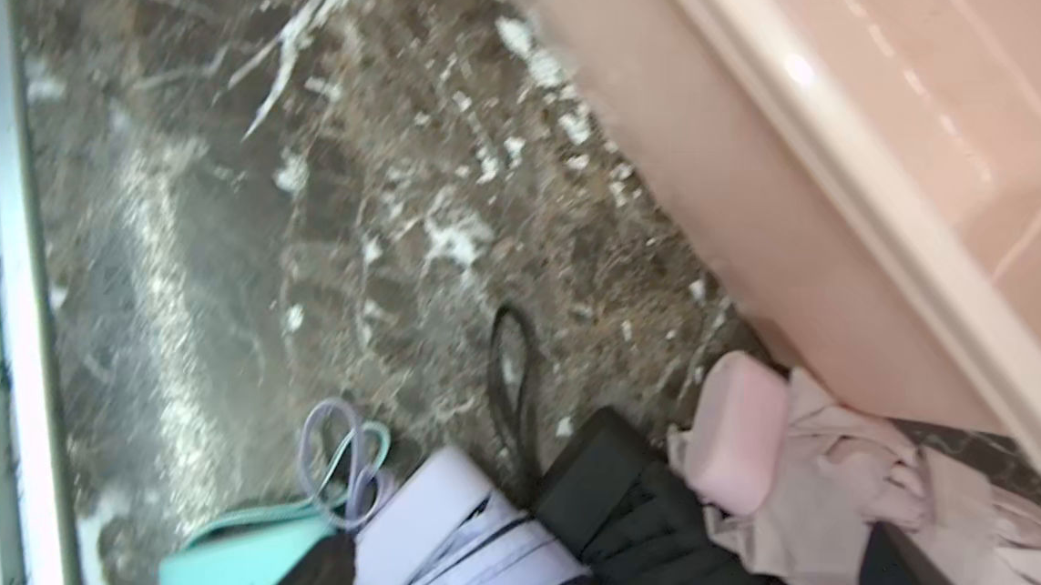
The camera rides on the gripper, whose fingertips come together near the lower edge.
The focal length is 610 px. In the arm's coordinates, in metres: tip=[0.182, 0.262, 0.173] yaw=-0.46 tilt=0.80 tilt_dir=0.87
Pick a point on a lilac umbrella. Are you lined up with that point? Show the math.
Lilac umbrella: pixel (495, 583)
Spot straight below the gripper: (502, 495)
Offset right in the picture ≈ -0.002 m
Offset up in the picture ≈ -0.023 m
Picture right, in the arm's axes = (cos(yaw), sin(yaw)) = (cos(-0.46), sin(-0.46)) = (0.896, -0.444)
Picture up, in the arm's axes = (-sin(yaw), cos(yaw)) = (0.444, 0.896)
Move = offset right × picture right + offset up × picture up = -0.002 × (0.896, -0.444) + (-0.023) × (0.444, 0.896) = (-0.012, -0.020) m
Target = tip + move = (0.182, 0.262) + (-0.012, -0.020) = (0.170, 0.242) m
Length of the move = √((-0.012)² + (-0.020)²) = 0.023 m
Lined up (within 0.02 m)? 0.023 ≥ 0.02, so no
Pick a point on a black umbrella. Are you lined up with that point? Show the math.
Black umbrella: pixel (685, 554)
Spot straight below the gripper: (502, 495)
Offset right in the picture ≈ 0.065 m
Offset up in the picture ≈ -0.018 m
Picture right, in the arm's axes = (cos(yaw), sin(yaw)) = (cos(-0.46), sin(-0.46)) = (0.896, -0.444)
Picture up, in the arm's axes = (-sin(yaw), cos(yaw)) = (0.444, 0.896)
Move = offset right × picture right + offset up × picture up = 0.065 × (0.896, -0.444) + (-0.018) × (0.444, 0.896) = (0.050, -0.045) m
Target = tip + move = (0.182, 0.262) + (0.050, -0.045) = (0.232, 0.217) m
Length of the move = √(0.050² + (-0.045)²) = 0.067 m
Lined up (within 0.02 m)? 0.067 ≥ 0.02, so no
